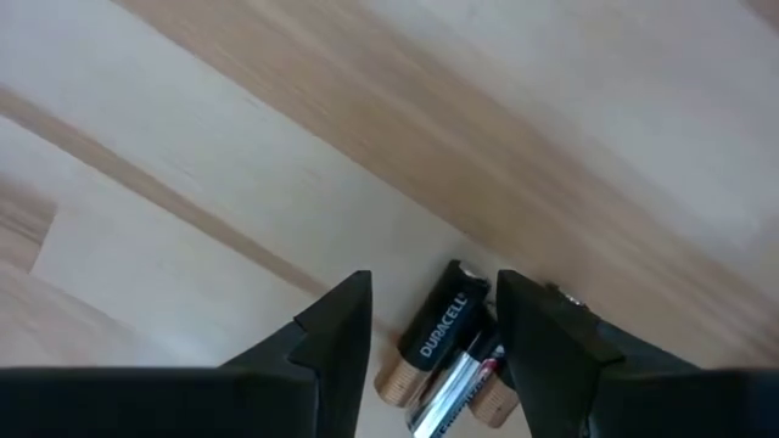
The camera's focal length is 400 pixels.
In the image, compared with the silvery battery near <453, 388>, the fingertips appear higher.
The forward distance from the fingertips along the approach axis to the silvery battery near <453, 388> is 0.005 meters.
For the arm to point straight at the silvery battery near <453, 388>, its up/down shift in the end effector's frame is 0.040 meters down.
